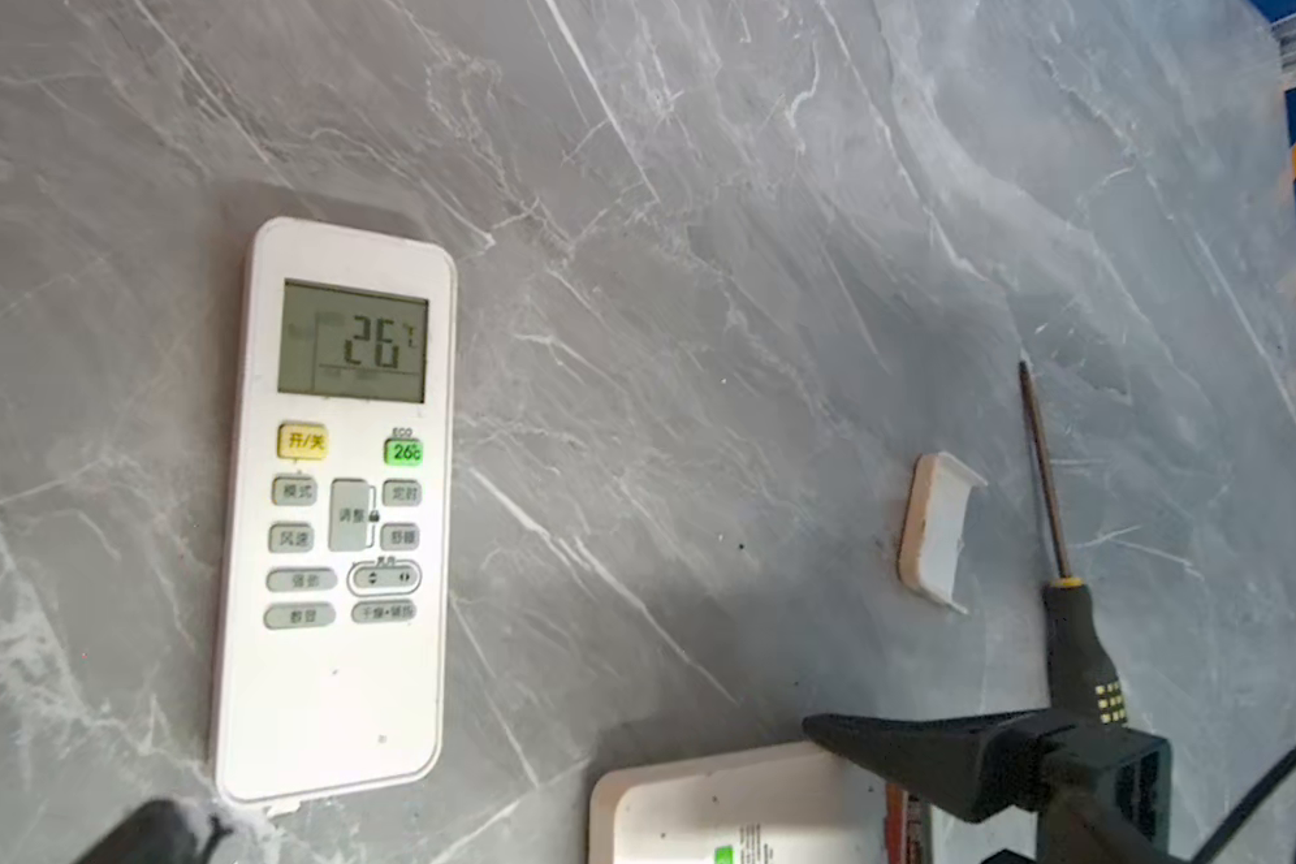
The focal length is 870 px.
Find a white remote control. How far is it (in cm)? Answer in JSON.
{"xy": [327, 718], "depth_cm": 21.2}
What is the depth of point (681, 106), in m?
0.326
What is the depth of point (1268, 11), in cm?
75.1
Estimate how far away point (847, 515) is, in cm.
34.5
